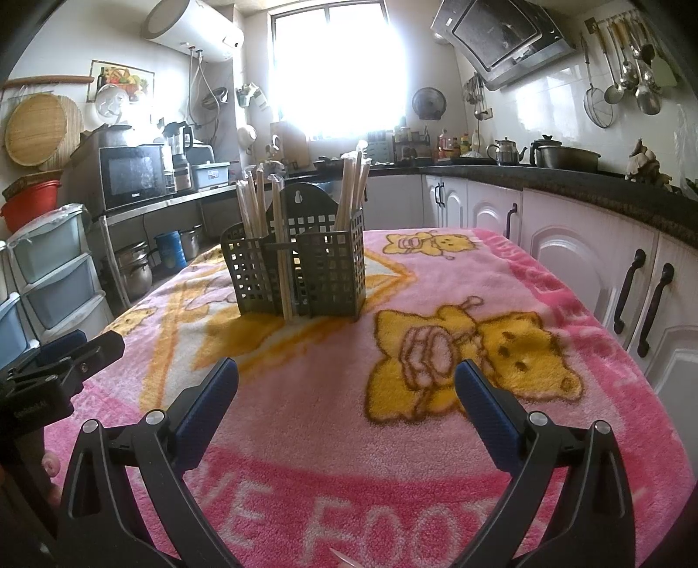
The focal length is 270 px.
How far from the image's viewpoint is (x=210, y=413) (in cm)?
8.0

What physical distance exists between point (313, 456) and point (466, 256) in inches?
17.46

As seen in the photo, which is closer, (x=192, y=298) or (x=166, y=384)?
(x=166, y=384)

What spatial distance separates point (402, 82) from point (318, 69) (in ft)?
2.592

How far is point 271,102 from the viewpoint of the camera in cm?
193.4

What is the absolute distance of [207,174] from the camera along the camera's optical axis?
1407mm

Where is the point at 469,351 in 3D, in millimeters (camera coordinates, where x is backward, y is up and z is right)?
(-239, -63, 121)

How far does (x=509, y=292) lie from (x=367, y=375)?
24.4cm

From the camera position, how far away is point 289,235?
0.363 meters

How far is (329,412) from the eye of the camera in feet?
0.642

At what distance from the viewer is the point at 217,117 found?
1658 mm

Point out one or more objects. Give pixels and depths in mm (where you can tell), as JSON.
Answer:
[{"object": "dark mesh utensil caddy", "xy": [301, 270]}, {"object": "pink cartoon blanket", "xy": [436, 306], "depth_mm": 325}]

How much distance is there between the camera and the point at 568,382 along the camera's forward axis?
169mm

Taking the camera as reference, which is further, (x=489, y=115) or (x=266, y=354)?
(x=489, y=115)

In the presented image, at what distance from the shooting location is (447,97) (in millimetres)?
1763

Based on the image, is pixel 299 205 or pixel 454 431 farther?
pixel 299 205

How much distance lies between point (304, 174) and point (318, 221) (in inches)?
76.93

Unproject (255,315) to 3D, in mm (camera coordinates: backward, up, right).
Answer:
(-352, -39, -125)
